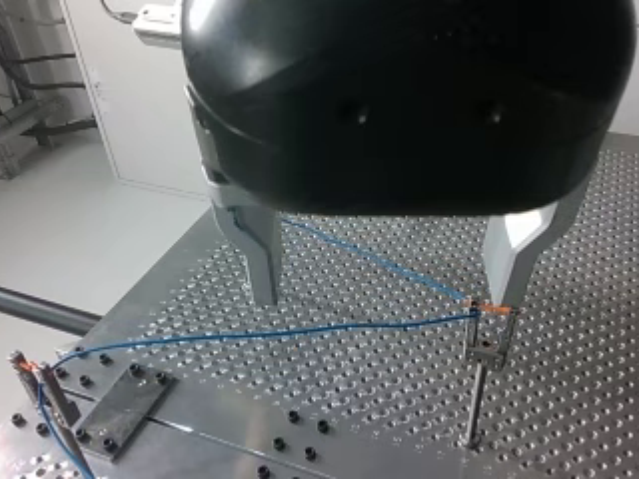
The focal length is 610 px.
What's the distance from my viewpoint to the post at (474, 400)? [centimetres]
50.2
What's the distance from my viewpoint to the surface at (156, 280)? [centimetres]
73.1
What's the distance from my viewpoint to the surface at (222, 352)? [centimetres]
63.3
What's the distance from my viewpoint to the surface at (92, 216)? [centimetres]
211.1
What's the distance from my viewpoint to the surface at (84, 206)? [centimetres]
216.5
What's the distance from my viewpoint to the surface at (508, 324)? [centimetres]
44.4
